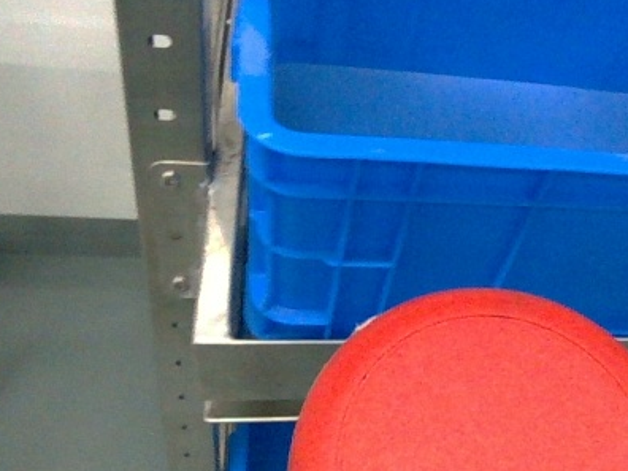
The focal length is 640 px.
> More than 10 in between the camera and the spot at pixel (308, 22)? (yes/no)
Yes.
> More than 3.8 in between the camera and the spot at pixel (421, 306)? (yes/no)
No.
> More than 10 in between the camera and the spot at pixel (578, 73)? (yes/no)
Yes.
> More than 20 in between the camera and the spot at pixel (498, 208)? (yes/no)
No.
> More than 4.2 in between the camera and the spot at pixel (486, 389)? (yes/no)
No.
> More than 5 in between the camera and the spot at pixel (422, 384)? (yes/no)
No.
